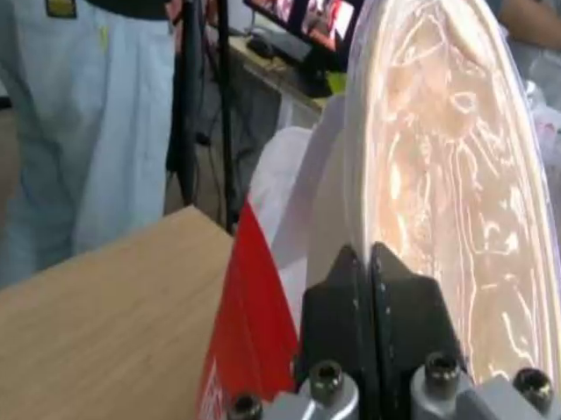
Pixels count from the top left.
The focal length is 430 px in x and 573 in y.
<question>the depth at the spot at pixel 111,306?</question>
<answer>From the viewpoint of this photo, the spot at pixel 111,306 is 50.1 cm away.</answer>
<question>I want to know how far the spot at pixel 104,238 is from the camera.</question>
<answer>The spot at pixel 104,238 appears at a camera distance of 91.7 cm.</answer>
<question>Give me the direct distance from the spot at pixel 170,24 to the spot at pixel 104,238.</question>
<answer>The direct distance between the spot at pixel 170,24 and the spot at pixel 104,238 works out to 35.0 cm.</answer>
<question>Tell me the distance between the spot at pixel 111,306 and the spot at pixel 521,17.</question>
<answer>The straight-line distance between the spot at pixel 111,306 and the spot at pixel 521,17 is 125.2 cm.</answer>
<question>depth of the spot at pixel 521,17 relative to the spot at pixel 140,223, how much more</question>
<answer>Relative to the camera, the spot at pixel 521,17 is deeper than the spot at pixel 140,223 by 27.0 cm.</answer>
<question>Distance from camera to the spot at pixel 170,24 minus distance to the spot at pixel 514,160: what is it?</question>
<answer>Along the depth axis, the spot at pixel 170,24 lies beyond the spot at pixel 514,160 by 66.9 cm.</answer>
